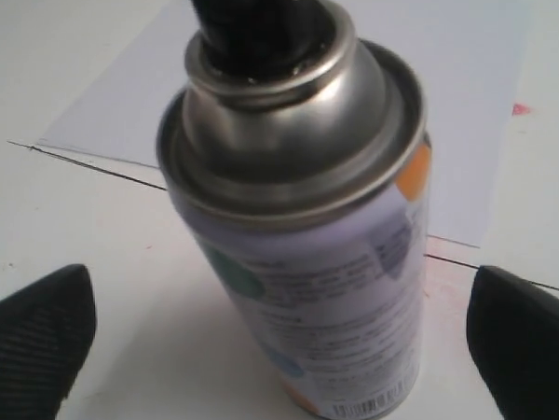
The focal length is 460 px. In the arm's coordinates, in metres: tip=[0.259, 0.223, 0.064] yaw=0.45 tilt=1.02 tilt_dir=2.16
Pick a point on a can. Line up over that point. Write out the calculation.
Can: pixel (296, 174)
Going straight down, the gripper lands at: (279, 322)
Error right in the picture ≈ 0.012 m
Error up in the picture ≈ 0.007 m
Picture right, in the arm's axes = (cos(yaw), sin(yaw)) = (cos(0.45), sin(0.45)) = (0.900, 0.435)
Picture up, in the arm's axes = (-sin(yaw), cos(yaw)) = (-0.435, 0.900)
Move = error right · picture right + error up · picture up = 0.012 · (0.900, 0.435) + 0.007 · (-0.435, 0.900) = (0.008, 0.012) m
New position = tip + move = (0.259, 0.223) + (0.008, 0.012) = (0.267, 0.235) m
Distance to move = √(0.008² + 0.012²) = 0.014 m
Lined up before the move (within 0.02 m)? 0.014 < 0.02, so yes
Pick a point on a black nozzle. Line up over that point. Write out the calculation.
Black nozzle: pixel (261, 32)
Going straight down, the gripper lands at: (279, 322)
Error right in the picture ≈ 0.010 m (measured in the arm's xy plane; from this camera angle, the point appears left of the landing spot)
Error up in the picture ≈ 0.021 m
Picture right, in the arm's axes = (cos(yaw), sin(yaw)) = (cos(0.45), sin(0.45)) = (0.900, 0.435)
Picture up, in the arm's axes = (-sin(yaw), cos(yaw)) = (-0.435, 0.900)
Move = error right · picture right + error up · picture up = 0.010 · (0.900, 0.435) + 0.021 · (-0.435, 0.900) = (0.000, 0.023) m
New position = tip + move = (0.259, 0.223) + (0.000, 0.023) = (0.259, 0.246) m
Distance to move = √(0.000² + 0.023²) = 0.023 m
Lined up before the move (within 0.02 m)? 0.023 ≥ 0.02, so no
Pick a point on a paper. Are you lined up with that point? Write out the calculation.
Paper: pixel (462, 41)
Going straight down, the gripper lands at: (279, 322)
Error right in the picture ≈ 0.110 m
Error up in the picture ≈ 0.227 m
Picture right, in the arm's axes = (cos(yaw), sin(yaw)) = (cos(0.45), sin(0.45)) = (0.900, 0.435)
Picture up, in the arm's axes = (-sin(yaw), cos(yaw)) = (-0.435, 0.900)
Move = error right · picture right + error up · picture up = 0.110 · (0.900, 0.435) + 0.227 · (-0.435, 0.900) = (0.000, 0.252) m
New position = tip + move = (0.259, 0.223) + (0.000, 0.252) = (0.259, 0.475) m
Distance to move = √(0.000² + 0.252²) = 0.252 m
Lined up (within 0.02 m)? 0.252 ≥ 0.02, so no
